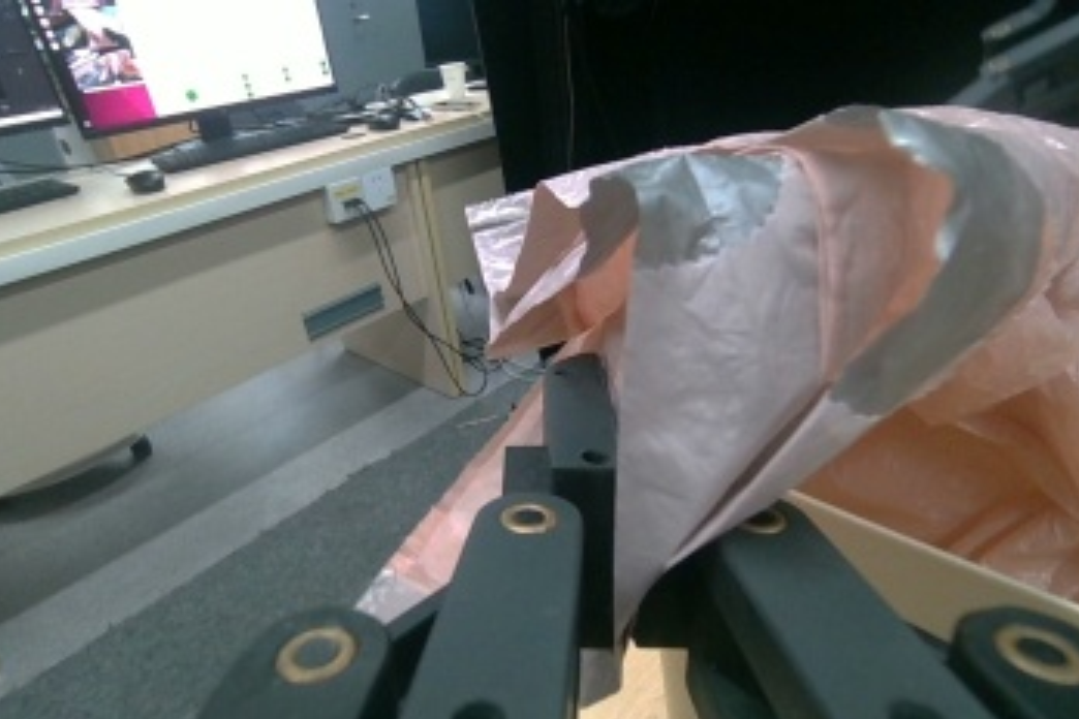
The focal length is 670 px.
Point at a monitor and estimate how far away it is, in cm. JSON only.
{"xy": [156, 60], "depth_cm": 146.3}
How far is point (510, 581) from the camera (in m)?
0.064
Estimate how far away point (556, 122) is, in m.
1.466
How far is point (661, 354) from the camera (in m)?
0.078
